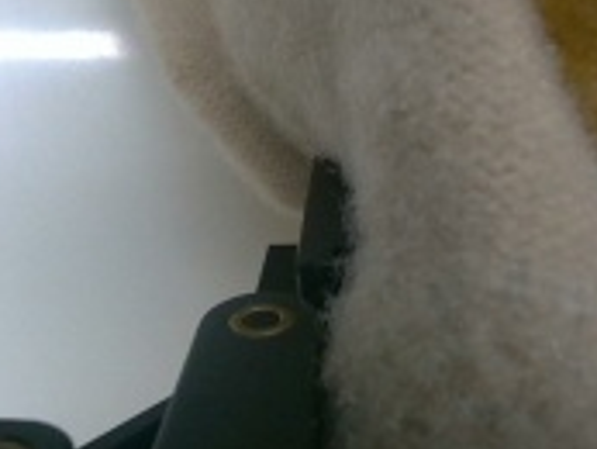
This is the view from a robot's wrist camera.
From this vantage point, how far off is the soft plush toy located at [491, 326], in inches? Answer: ~2.6 inches
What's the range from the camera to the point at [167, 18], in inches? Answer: ~4.6 inches
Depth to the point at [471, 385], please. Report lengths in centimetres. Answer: ~6.4 centimetres
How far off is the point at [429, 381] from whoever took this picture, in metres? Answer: ~0.066 metres
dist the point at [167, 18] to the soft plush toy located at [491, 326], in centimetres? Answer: ~7.6 centimetres
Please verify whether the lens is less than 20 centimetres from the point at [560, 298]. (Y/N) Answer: Y
